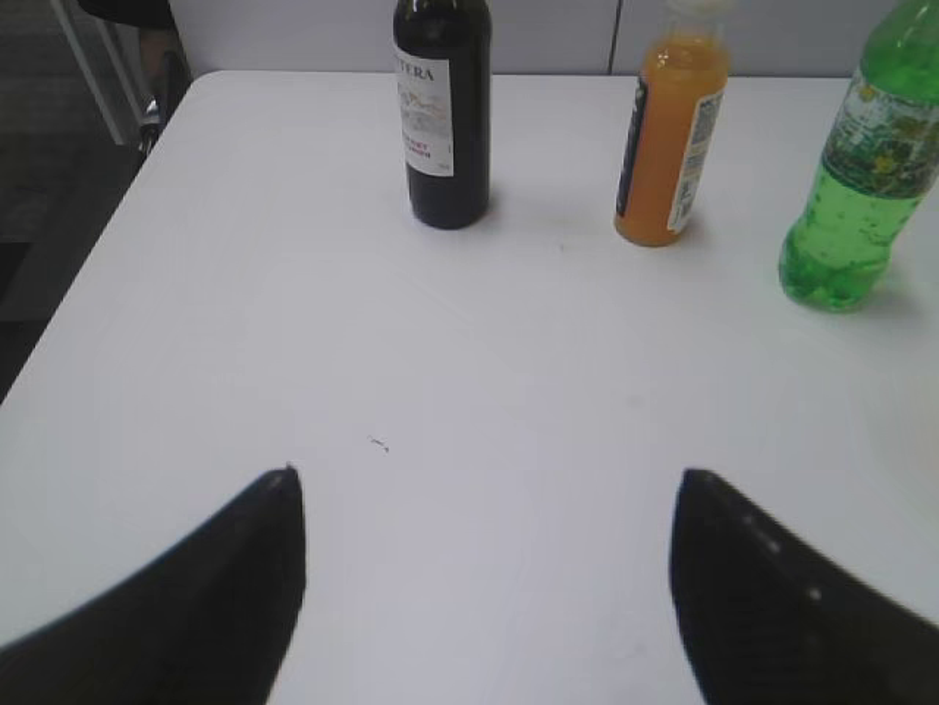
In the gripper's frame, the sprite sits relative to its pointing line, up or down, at 2.3 cm up.
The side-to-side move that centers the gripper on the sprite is 19.6 cm right.
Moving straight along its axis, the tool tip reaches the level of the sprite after 26.5 cm.
